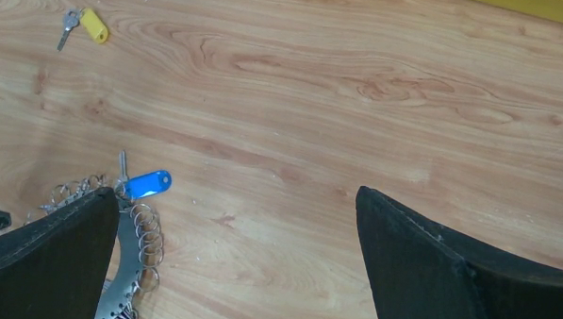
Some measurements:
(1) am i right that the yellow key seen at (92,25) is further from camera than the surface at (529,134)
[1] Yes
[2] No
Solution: [1]
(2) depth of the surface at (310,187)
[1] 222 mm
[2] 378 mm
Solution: [2]
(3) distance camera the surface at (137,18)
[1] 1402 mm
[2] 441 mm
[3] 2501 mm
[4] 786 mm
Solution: [2]
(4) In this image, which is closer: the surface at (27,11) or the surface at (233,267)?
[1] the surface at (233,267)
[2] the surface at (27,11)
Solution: [1]
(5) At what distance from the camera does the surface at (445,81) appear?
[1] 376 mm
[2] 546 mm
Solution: [1]
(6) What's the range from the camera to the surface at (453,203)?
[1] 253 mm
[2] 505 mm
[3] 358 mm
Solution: [3]
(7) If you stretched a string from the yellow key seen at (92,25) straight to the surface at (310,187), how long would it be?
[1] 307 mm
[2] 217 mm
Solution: [1]
